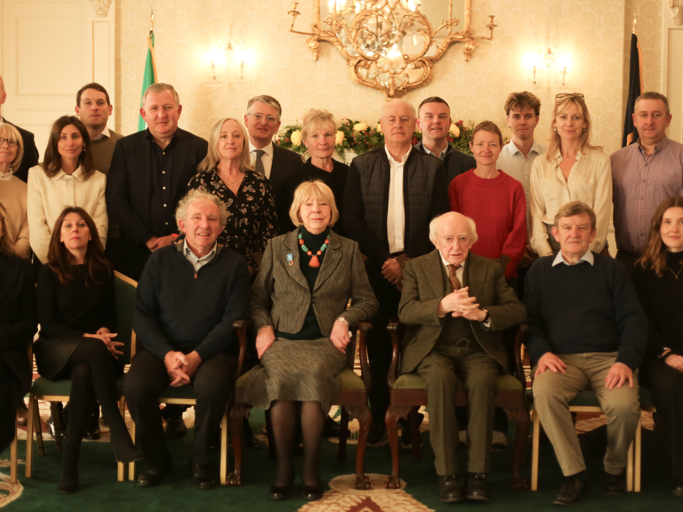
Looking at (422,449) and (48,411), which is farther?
(48,411)

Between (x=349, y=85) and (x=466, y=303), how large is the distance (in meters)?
5.06

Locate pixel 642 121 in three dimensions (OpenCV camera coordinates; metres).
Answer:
(1.78, -0.79, 3.98)

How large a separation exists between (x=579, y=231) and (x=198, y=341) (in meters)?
1.99

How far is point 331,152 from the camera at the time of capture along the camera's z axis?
411 centimetres

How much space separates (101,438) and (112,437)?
31.8 inches

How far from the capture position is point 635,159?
13.3ft

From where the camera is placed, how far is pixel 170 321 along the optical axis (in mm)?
3414

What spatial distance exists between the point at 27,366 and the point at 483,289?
90.3 inches

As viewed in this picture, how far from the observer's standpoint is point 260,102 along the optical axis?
4373 millimetres

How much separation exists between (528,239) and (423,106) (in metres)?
1.08

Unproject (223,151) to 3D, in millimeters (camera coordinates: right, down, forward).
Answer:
(-665, -590, 3832)

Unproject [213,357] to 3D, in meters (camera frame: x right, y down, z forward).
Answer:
(-0.63, 0.50, 3.34)

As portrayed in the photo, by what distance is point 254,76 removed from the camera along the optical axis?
25.6 feet

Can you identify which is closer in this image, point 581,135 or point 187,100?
point 581,135

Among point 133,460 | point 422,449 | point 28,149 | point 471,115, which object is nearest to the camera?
point 133,460

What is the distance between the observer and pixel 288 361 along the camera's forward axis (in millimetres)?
3208

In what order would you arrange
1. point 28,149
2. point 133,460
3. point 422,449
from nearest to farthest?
point 133,460 < point 422,449 < point 28,149

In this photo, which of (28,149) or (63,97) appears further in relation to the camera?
(63,97)

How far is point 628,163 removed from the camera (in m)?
4.06

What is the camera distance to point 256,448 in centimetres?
380

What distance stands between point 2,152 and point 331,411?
2.57 m

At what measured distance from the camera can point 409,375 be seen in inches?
129
